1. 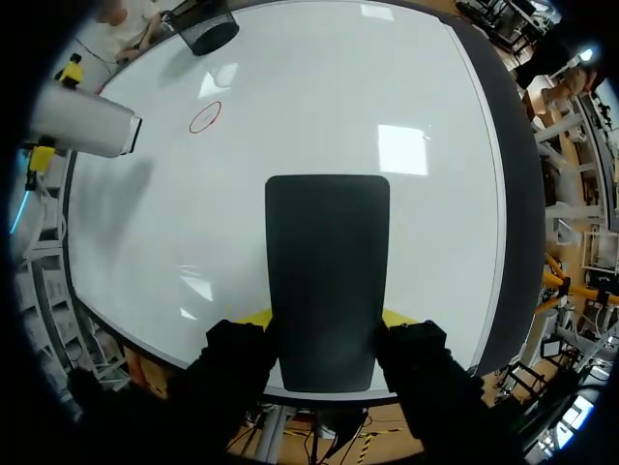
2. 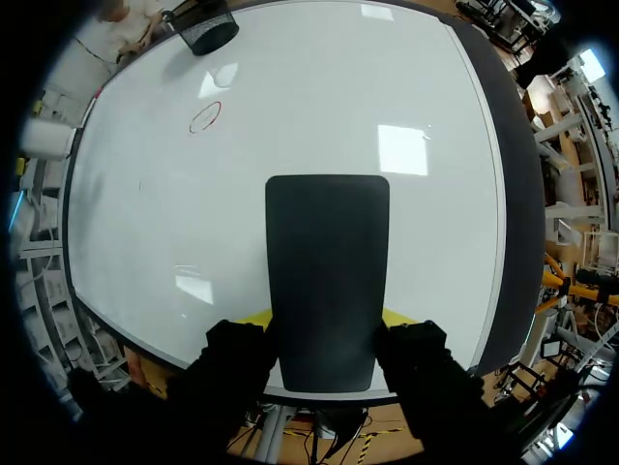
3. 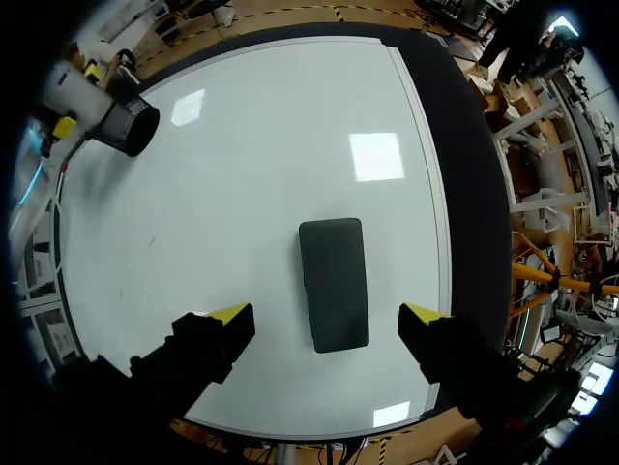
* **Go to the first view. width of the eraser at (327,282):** 0.050 metres.
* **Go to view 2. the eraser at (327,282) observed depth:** 0.079 metres.
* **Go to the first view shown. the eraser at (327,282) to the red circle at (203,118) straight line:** 0.222 metres.
